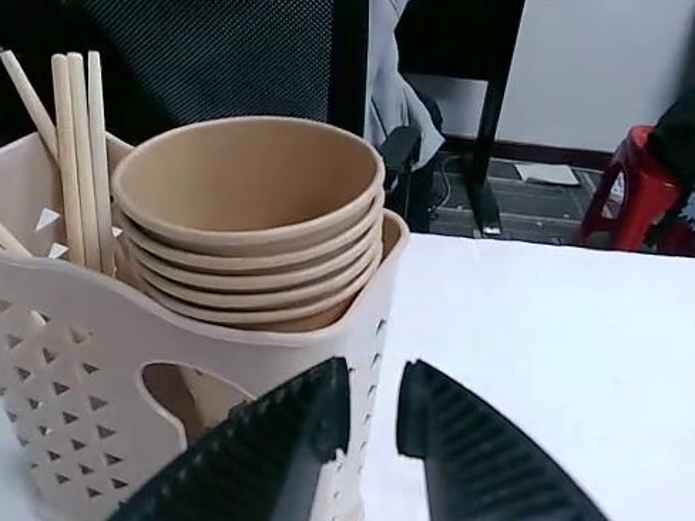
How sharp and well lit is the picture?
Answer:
The scene is brightly lit, but the picture is a little soft and the white surface looks washed out.
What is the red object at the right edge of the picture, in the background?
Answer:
A red plastic stool
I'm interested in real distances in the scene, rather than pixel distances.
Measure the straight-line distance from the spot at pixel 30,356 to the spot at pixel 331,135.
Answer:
133 millimetres
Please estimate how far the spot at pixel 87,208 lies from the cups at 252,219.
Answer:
74 millimetres
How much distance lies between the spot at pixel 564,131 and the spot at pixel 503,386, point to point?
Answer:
2078 millimetres
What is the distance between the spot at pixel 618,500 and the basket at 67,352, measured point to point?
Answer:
273 millimetres
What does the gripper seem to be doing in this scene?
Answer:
It seems to be working near a basket that holds tableware, perhaps to take something out or put something in.
